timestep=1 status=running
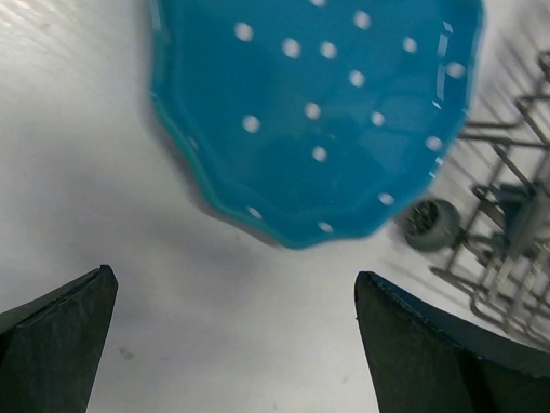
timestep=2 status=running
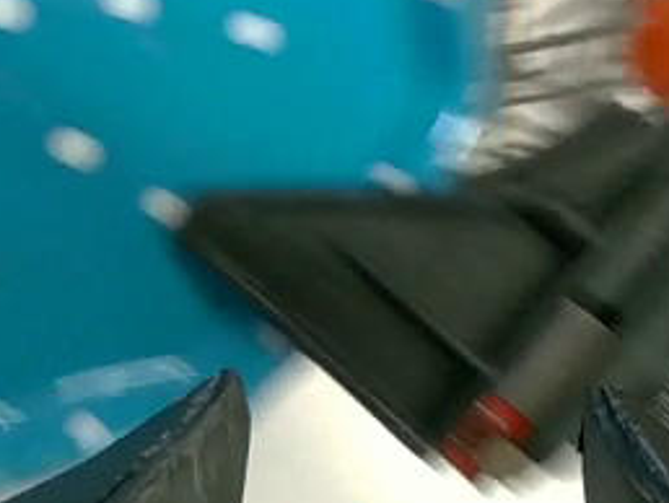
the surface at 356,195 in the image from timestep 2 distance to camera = 0.225 metres
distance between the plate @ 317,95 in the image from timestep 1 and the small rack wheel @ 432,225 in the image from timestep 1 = 0.107 metres
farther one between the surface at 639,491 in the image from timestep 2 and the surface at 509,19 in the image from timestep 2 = the surface at 509,19 in the image from timestep 2
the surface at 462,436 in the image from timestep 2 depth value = 0.224 metres
